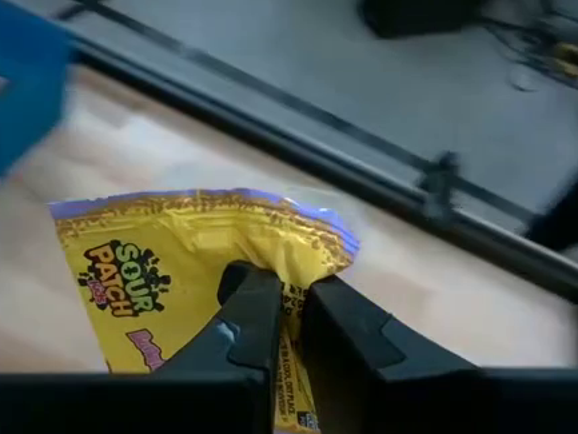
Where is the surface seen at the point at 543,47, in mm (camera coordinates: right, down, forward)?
(1395, -932, 2471)

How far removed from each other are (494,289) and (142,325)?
30.7 centimetres

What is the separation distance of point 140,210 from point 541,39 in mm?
2929

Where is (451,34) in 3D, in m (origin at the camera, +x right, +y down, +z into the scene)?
(0.884, -0.999, 2.426)

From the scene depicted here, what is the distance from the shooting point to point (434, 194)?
360 mm

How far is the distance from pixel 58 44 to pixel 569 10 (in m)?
3.149

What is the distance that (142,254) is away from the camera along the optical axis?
116 mm

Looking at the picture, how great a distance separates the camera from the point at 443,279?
34.6cm

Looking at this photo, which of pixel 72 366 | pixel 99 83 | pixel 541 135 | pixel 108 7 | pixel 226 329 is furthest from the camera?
pixel 541 135

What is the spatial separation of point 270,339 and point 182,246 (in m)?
0.053

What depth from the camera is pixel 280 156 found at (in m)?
0.371

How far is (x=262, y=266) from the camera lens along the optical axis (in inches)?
4.11

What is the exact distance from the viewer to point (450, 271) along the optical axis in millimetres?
351

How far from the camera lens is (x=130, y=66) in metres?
0.374

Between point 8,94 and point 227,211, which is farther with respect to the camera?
point 8,94

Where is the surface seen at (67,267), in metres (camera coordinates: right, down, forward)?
(-0.145, 0.033, 0.275)

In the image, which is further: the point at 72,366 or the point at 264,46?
the point at 264,46

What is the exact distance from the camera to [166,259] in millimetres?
115

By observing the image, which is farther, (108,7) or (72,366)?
(108,7)

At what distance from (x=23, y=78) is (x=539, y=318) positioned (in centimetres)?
45.7

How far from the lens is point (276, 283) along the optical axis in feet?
0.308

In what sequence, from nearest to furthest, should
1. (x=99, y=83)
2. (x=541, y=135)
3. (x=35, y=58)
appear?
(x=35, y=58)
(x=99, y=83)
(x=541, y=135)

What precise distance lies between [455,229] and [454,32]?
96.34 inches
